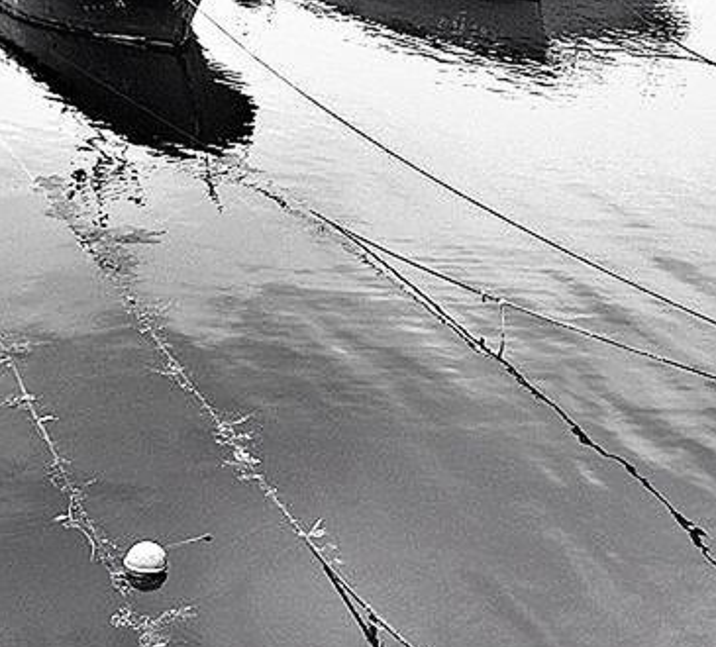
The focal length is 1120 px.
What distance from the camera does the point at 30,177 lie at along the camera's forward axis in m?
19.3

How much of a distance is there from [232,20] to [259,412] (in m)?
20.5

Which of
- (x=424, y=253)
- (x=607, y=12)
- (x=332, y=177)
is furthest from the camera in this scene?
(x=607, y=12)

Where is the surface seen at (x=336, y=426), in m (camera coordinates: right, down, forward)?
(-0.24, 1.14, 12.43)

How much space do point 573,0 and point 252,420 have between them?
78.7 feet

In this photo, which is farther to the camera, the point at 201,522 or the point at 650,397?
the point at 650,397

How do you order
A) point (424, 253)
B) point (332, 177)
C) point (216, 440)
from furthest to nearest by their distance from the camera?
1. point (332, 177)
2. point (424, 253)
3. point (216, 440)

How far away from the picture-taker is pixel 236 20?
30849mm

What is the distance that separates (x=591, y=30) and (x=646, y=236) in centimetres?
1415

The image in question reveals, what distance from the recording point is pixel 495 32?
29794 millimetres

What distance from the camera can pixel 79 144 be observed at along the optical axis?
21.0 metres

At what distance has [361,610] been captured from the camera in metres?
9.62

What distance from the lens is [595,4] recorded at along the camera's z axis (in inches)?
1284

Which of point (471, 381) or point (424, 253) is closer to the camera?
point (471, 381)

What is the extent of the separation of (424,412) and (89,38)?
57.6ft

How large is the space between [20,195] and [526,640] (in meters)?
12.4

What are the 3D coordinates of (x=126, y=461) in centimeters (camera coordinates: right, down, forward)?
(-243, 145, 1159)

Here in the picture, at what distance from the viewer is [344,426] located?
12436 millimetres

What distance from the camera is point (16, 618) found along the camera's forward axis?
9.32 meters

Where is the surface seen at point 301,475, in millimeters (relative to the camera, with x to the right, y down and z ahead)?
(-588, 1569, 11509)

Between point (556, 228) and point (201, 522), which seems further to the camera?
point (556, 228)

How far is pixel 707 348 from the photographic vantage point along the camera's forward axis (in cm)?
1417

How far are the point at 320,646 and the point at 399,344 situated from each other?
5.60m
